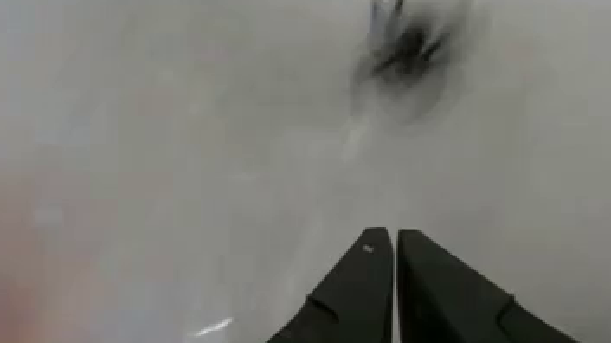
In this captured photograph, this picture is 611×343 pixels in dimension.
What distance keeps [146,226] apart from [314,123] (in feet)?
0.174

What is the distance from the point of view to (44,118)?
14.1cm

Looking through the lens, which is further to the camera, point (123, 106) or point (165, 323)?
point (165, 323)

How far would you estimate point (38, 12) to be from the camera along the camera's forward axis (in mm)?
131

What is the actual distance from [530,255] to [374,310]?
0.116 m

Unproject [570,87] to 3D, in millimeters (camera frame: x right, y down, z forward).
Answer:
(73, -23, 149)

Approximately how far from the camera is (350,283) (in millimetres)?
81

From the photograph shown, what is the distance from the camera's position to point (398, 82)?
0.474ft

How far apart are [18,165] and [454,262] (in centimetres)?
11.2

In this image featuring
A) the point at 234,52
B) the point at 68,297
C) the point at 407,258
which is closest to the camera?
the point at 407,258

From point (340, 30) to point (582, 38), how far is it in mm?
66

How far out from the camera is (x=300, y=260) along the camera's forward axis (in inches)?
6.41

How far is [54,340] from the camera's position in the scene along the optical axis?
0.544 feet

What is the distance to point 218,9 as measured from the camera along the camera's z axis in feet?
0.438

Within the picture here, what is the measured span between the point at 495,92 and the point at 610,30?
35 millimetres

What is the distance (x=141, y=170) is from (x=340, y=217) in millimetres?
55

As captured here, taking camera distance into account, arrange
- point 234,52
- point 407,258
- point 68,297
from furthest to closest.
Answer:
point 68,297 → point 234,52 → point 407,258

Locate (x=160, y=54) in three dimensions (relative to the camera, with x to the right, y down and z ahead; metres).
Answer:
(-0.035, -0.028, 0.137)

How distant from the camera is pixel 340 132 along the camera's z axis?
0.149m

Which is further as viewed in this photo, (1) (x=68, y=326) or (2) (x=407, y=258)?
(1) (x=68, y=326)

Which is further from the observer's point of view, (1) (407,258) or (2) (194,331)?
(2) (194,331)

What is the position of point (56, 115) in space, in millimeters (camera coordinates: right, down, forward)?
(-60, -14, 140)

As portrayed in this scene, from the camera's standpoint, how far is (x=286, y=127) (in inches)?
5.78
